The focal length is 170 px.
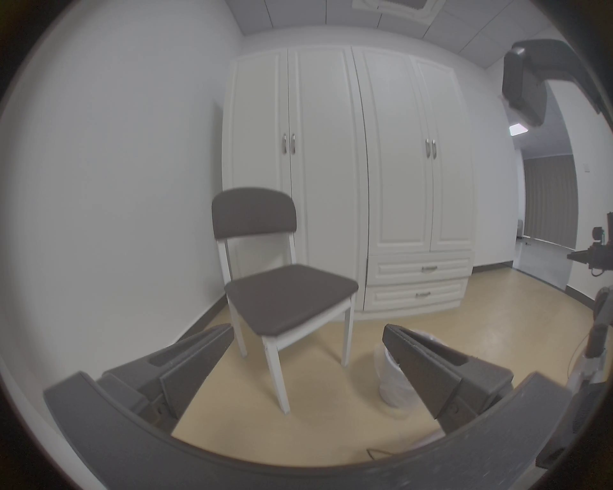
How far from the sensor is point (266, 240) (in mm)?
891

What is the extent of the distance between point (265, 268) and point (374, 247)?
0.614m

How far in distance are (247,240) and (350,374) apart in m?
0.851

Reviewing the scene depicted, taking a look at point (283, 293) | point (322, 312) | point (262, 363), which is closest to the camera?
point (322, 312)

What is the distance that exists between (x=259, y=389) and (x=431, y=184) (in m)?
1.327

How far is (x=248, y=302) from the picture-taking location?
0.453m

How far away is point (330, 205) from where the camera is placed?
83.6cm

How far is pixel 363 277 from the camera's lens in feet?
2.974

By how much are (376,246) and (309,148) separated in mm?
631

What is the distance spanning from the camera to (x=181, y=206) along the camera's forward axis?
790 mm

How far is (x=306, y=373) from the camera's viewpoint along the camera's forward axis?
0.625 m

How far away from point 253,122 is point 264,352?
1.233m

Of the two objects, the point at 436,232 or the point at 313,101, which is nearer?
the point at 313,101

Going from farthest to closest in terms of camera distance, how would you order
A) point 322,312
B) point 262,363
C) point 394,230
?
point 394,230
point 262,363
point 322,312

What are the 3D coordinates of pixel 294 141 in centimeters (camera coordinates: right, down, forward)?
(-5.9, -54.5, 77.5)

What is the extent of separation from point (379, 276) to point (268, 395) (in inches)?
31.50

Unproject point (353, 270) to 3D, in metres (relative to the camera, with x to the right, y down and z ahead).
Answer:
(0.265, 0.135, 0.902)

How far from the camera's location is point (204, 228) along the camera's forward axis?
3.275 ft

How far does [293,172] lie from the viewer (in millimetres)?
811

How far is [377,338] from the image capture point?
2.644 feet

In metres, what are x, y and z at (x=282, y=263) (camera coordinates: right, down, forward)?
(-0.131, 0.101, 0.915)

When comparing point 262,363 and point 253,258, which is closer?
point 262,363

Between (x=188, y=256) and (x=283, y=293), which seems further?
(x=188, y=256)
